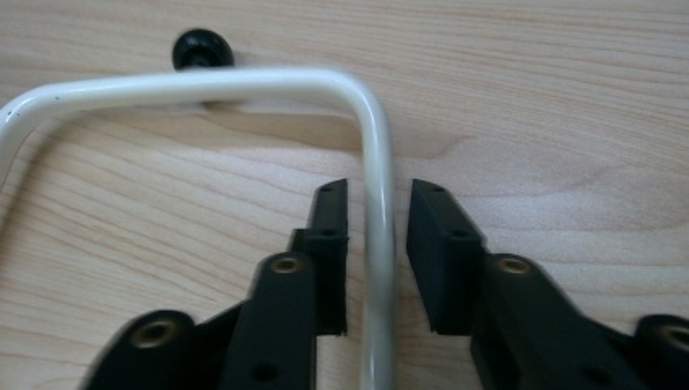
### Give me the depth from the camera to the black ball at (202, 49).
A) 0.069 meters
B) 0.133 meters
B)

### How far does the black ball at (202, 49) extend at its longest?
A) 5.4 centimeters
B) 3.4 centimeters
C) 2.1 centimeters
C)

